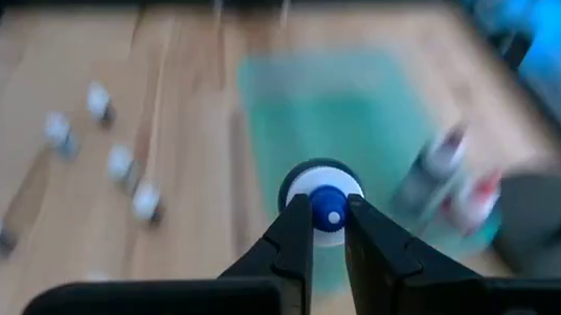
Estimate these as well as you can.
Which object, pixel (112, 113) or pixel (417, 205), has more distance to the camera?
Pixel (112, 113)

Seen from the camera, which is farther off, pixel (73, 314) or pixel (187, 93)?
Pixel (187, 93)

Is pixel (257, 254) more in the foreground than pixel (218, 211)?
Yes

Find the real distance, not the image one, between pixel (257, 254) and pixel (417, 205).
29.5 cm

How far is pixel (305, 199) from me, looking through this camera?
10.0 cm

